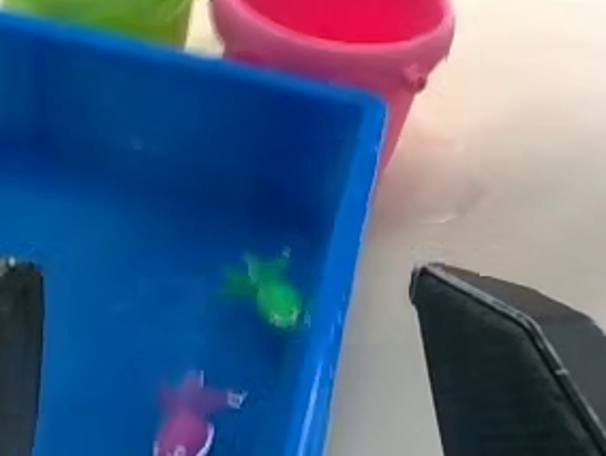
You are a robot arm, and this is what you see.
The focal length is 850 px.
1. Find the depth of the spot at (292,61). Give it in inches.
It's roughly 14.3 inches from the lens.
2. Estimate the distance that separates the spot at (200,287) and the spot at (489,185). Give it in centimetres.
I get 19.1 centimetres.
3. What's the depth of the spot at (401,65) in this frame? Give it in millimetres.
Depth: 370 millimetres.
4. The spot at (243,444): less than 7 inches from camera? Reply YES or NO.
NO
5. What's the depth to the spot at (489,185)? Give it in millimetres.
Looks like 465 millimetres.
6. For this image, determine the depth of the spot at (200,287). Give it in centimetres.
Roughly 34.5 centimetres from the viewpoint.
